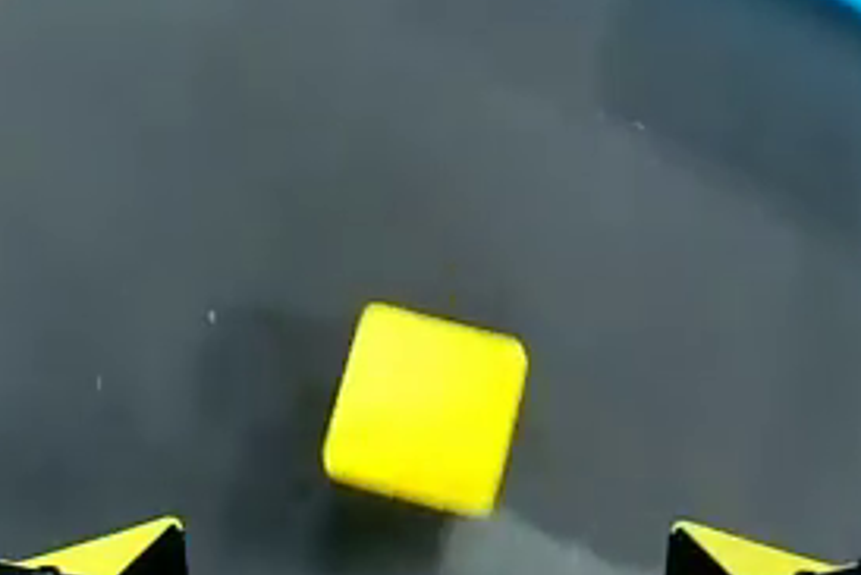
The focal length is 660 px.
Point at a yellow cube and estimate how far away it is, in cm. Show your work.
Position in the image: (425, 413)
Edge pixels: (404, 500), (449, 320)
Span in the image = √((449 − 404)² + (500 − 320)²) = 186 px
Real span ≈ 3.3 cm
Distance from the camera = focal length × real span ÷ span in the image = 660 × 3.3 ÷ 186 = 11.7 cm
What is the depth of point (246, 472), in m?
0.139
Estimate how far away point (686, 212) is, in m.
0.156
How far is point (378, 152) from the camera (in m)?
0.159
